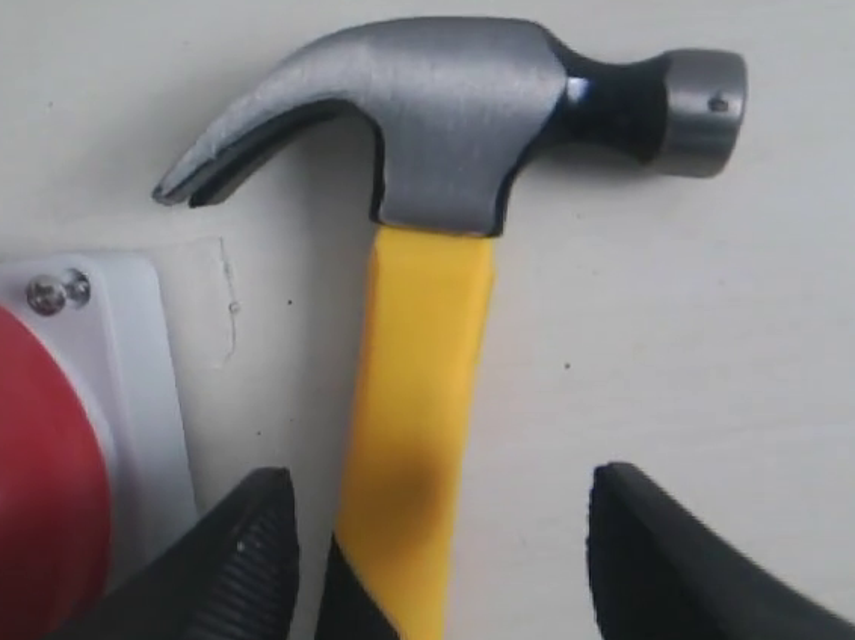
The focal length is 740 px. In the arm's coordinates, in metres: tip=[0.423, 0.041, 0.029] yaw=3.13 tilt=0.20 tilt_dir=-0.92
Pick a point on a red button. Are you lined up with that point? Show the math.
Red button: at (23, 480)
Spot straight below the gripper: (455, 476)
Error right in the image ≈ -0.072 m
Error up in the image ≈ 0.002 m
Image right, in the arm's axes = (cos(yaw), sin(yaw)) = (cos(3.13), sin(3.13)) = (-1.000, 0.012)
Image up, in the arm's axes = (-sin(yaw), cos(yaw)) = (-0.012, -1.000)
Move = error right × image right + error up × image up = -0.072 × (-1.000, 0.012) + 0.002 × (-0.012, -1.000) = (0.072, -0.003) m
New position = tip + move = (0.423, 0.041) + (0.072, -0.003) = (0.495, 0.038) m
Distance to move = √(0.072² + (-0.003)²) = 0.072 m
Lined up (within 0.02 m)? 0.072 ≥ 0.02, so no
